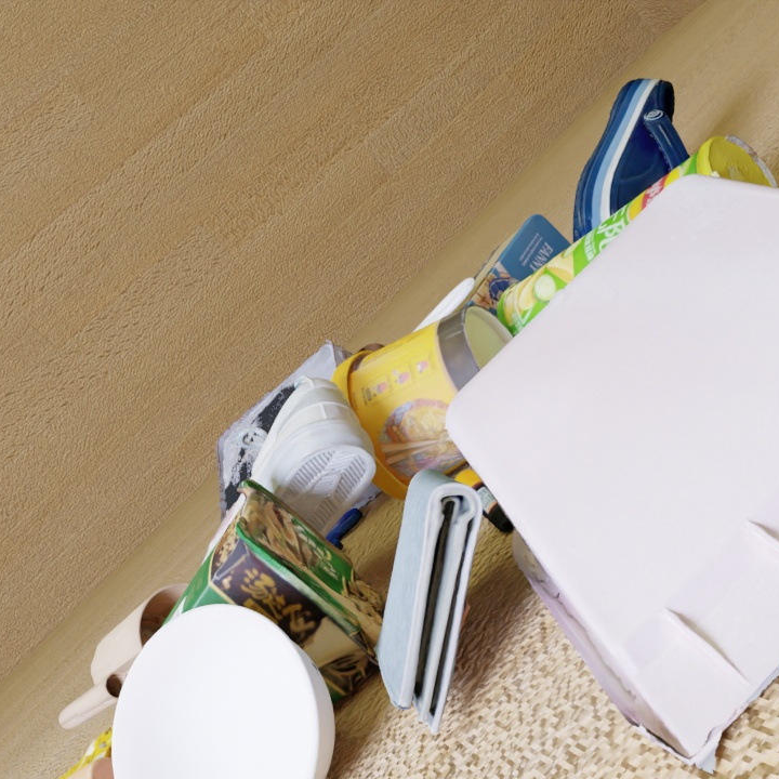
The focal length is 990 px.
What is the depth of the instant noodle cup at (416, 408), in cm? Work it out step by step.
Edges: (350, 406), (512, 335)
Physical size ≈ 12.8 cm
Size in pixels = sqrt((512 - 350)^2 + (406 - 335)^2) = 177 px
Distance = focal length * physical size / size in pixels = 990 * 12.8 / 177 = 71.6 cm
